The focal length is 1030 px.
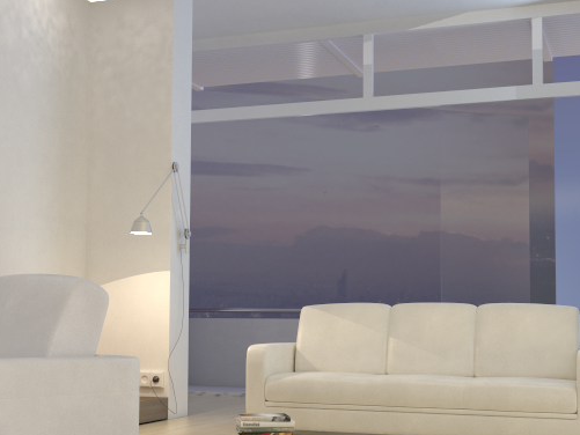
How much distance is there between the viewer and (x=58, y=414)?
3.07m

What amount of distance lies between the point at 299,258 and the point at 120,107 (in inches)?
288

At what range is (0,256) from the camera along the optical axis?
6645 millimetres

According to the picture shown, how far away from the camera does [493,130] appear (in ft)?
31.1

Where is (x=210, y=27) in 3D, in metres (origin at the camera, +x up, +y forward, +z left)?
(1.85, 10.01, 0.78)

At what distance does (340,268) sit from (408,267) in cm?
109

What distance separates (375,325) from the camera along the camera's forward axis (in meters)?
7.03

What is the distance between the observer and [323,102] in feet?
32.7

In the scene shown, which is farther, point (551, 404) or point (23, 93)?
point (23, 93)

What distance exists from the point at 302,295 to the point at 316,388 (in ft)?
27.2

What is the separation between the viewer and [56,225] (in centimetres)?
733

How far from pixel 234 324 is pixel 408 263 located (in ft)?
15.8

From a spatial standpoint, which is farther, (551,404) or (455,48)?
(455,48)

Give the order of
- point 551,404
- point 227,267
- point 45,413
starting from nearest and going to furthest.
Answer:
point 45,413 < point 551,404 < point 227,267

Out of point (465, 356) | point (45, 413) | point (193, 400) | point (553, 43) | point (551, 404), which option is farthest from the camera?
point (553, 43)

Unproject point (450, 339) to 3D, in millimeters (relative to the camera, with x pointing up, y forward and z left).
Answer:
(-805, 6821, -1054)

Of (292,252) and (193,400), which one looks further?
(292,252)

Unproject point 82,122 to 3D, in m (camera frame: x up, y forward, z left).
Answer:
(0.73, 7.75, 1.58)

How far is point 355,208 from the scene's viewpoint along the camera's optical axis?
15180mm

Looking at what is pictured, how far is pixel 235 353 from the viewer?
11.2 meters

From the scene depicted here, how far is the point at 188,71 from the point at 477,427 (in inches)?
139

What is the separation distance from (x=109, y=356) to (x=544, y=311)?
4100mm

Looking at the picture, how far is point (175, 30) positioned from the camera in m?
7.71
